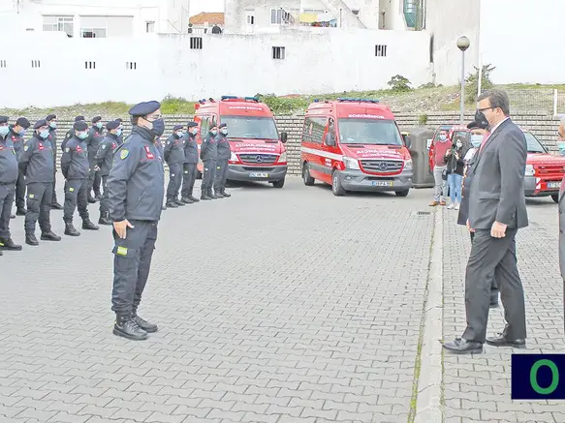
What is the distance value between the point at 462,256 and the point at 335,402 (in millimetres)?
6113

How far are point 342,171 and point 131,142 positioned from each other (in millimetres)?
13986

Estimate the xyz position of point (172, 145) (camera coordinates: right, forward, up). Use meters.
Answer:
(-2.48, 18.09, 1.48)

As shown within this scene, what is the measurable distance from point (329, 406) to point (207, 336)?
202 cm

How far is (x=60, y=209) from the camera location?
1781cm

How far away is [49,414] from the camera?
5.09 metres

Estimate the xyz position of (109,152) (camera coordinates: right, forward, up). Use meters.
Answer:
(-3.37, 15.75, 1.15)

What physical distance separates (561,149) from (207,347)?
1787 cm

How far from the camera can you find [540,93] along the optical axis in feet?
82.3

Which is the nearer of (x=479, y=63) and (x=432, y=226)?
(x=432, y=226)

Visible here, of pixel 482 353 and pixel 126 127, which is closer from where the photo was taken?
pixel 482 353

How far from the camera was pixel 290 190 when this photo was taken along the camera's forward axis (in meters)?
23.4

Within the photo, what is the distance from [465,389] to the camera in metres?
5.37

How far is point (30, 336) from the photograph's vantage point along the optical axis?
6.99 metres

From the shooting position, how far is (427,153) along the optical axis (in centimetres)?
2370

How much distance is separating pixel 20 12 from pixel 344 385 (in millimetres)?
51786

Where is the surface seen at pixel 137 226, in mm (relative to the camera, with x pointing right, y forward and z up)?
(-1237, 6873, -133)

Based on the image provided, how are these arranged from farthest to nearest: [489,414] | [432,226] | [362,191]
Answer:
[362,191]
[432,226]
[489,414]

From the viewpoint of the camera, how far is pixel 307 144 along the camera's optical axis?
24.2 m

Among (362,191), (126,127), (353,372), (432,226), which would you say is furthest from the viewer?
(126,127)

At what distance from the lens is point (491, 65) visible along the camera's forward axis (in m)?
33.7

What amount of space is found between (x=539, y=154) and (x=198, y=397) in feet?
51.8

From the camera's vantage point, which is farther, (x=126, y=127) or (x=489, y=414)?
(x=126, y=127)
